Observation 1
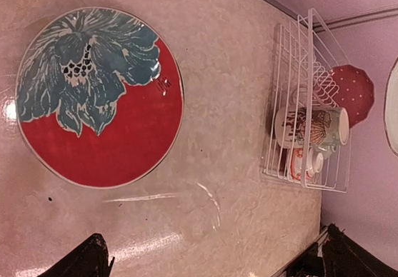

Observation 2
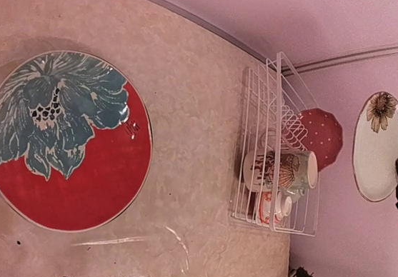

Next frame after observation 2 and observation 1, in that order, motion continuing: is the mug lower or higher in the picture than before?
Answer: Higher
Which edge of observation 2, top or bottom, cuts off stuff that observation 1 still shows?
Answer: Bottom
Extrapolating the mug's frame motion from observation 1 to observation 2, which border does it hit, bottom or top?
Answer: Bottom
